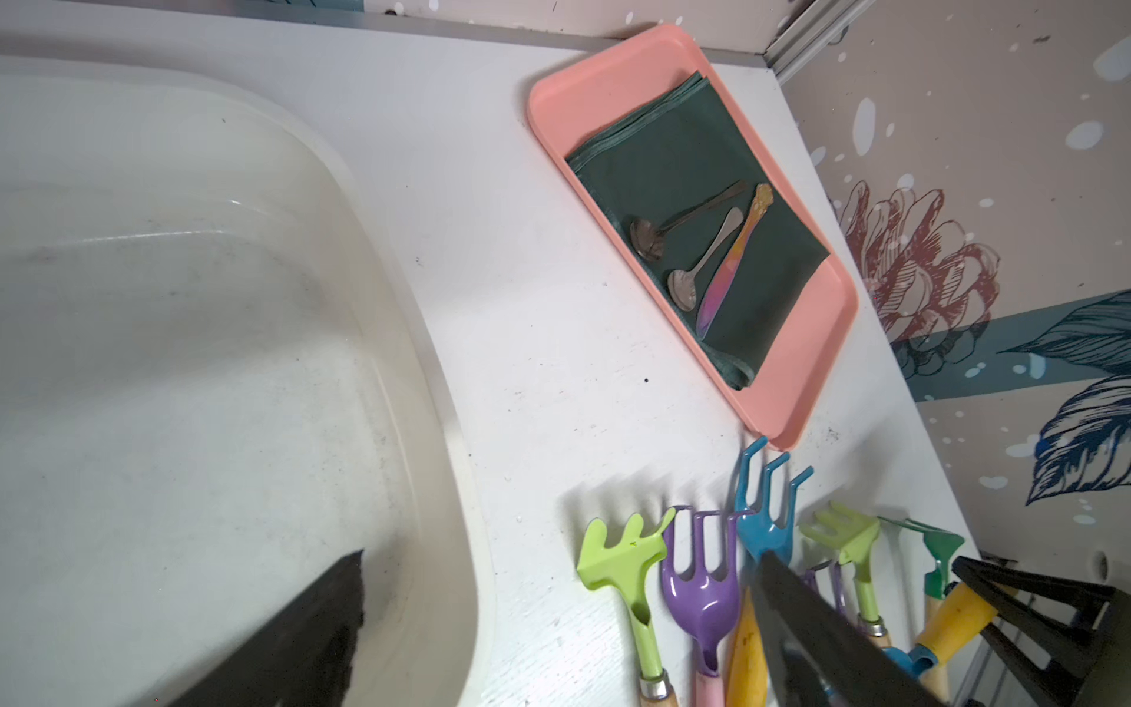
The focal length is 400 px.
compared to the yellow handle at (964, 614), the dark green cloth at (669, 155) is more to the left in this shot.
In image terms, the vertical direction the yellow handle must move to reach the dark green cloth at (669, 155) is up.
